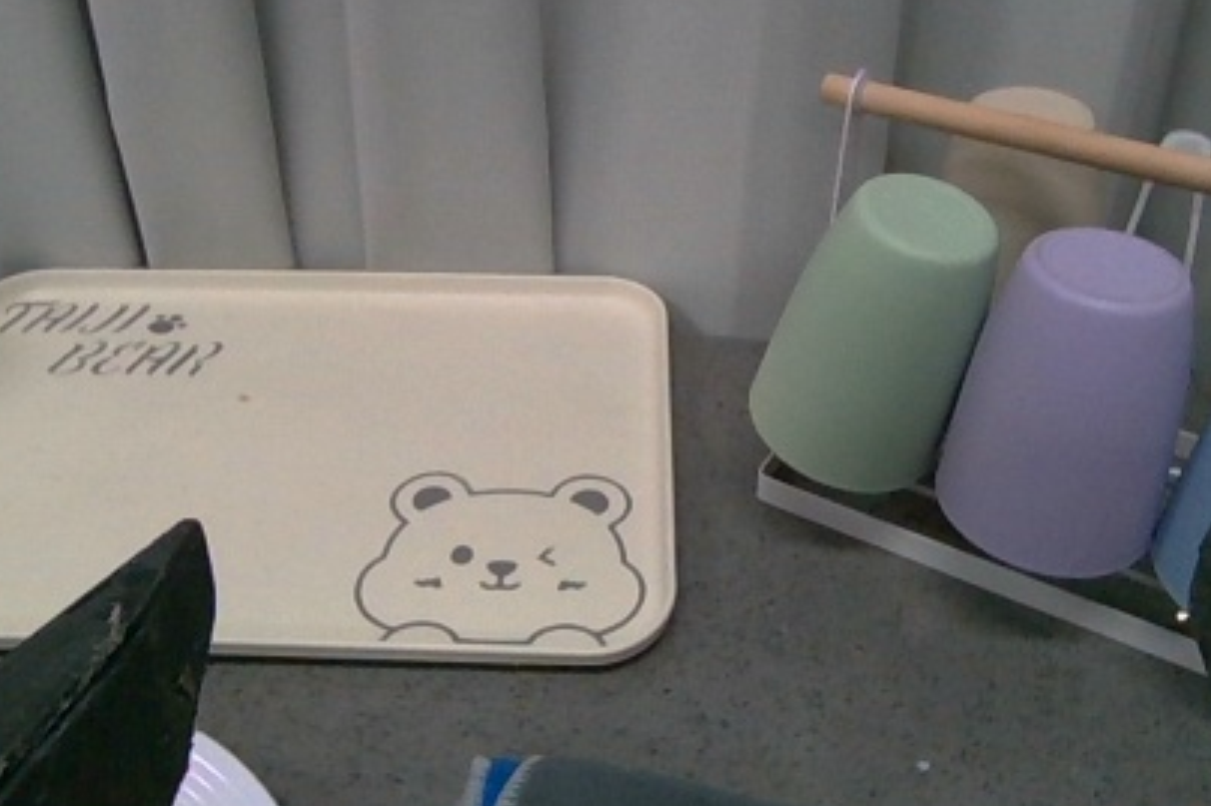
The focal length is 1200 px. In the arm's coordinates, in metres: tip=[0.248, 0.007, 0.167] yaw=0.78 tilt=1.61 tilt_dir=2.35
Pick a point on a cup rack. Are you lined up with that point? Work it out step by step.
Cup rack: pixel (1005, 121)
Spot straight below the gripper: below the picture
Gap right in the picture ≈ 0.157 m
Gap up in the picture ≈ 0.371 m
Picture right, in the arm's axes = (cos(yaw), sin(yaw)) = (cos(0.78), sin(0.78)) = (0.711, 0.703)
Picture up, in the arm's axes = (-sin(yaw), cos(yaw)) = (-0.703, 0.711)
Move = gap right × picture right + gap up × picture up = 0.157 × (0.711, 0.703) + 0.371 × (-0.703, 0.711) = (-0.149, 0.374) m
New position = tip + move = (0.248, 0.007) + (-0.149, 0.374) = (0.099, 0.381) m
Length of the move = √((-0.149)² + 0.374²) = 0.403 m
Lined up (within 0.02 m)? 0.403 ≥ 0.02, so no
